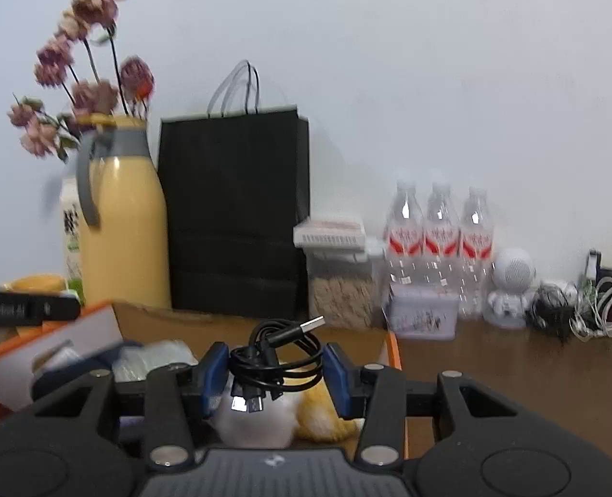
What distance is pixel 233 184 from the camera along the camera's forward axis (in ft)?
1.798

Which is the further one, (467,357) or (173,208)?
(173,208)

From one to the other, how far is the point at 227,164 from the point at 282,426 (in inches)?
17.34

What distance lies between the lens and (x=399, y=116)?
590mm

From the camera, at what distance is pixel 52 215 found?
75.5cm

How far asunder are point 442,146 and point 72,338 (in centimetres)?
62.4

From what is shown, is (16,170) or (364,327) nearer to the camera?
(364,327)

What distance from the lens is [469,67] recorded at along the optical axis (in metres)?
0.550

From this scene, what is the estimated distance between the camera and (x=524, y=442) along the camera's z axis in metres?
0.052

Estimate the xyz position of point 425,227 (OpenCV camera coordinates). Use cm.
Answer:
(20.0, -3.5, 57.4)

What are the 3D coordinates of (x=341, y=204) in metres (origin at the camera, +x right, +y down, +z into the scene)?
(0.064, -0.078, 0.633)

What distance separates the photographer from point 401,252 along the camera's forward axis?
570 millimetres

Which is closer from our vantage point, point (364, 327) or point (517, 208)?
point (364, 327)

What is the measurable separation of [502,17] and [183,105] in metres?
0.671

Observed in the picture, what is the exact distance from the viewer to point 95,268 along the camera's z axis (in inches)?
17.23

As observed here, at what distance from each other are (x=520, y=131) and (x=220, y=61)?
0.588 metres

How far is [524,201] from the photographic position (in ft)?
1.875
